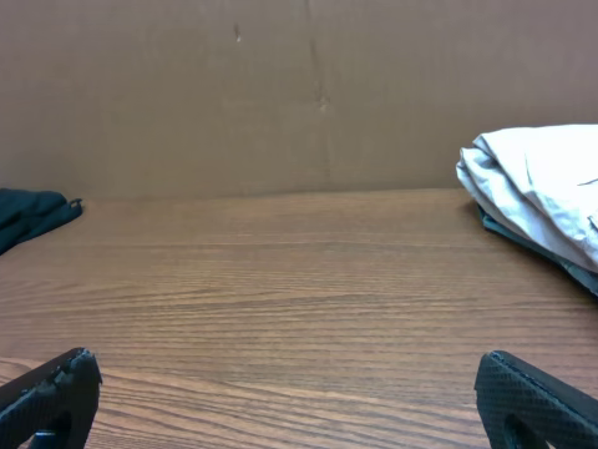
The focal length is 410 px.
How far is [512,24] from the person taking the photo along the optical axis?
0.491 meters

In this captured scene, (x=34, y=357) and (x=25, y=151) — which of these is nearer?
(x=34, y=357)

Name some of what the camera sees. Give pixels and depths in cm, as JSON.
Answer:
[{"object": "brown cardboard wall", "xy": [264, 86], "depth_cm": 57.2}]

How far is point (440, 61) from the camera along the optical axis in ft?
1.720

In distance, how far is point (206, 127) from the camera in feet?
2.032

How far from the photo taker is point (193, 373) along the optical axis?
0.336 m

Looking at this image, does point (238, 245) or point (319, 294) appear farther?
point (238, 245)

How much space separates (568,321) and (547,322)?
0.055 ft

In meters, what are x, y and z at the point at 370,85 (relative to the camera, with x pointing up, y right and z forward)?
(0.189, 0.097, 0.551)

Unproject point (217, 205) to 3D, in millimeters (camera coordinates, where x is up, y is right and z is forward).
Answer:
(31, -133, 652)

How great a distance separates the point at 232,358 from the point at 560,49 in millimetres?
521

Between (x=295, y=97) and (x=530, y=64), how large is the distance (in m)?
0.302

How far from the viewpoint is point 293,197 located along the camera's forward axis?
25.17 inches

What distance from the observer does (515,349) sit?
12.55 inches

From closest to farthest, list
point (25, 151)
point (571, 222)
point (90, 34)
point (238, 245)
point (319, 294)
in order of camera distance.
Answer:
point (571, 222), point (319, 294), point (238, 245), point (90, 34), point (25, 151)

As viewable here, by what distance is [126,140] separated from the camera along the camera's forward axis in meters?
0.656

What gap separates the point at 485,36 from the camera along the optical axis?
0.502 m

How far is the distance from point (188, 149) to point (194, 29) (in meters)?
0.180
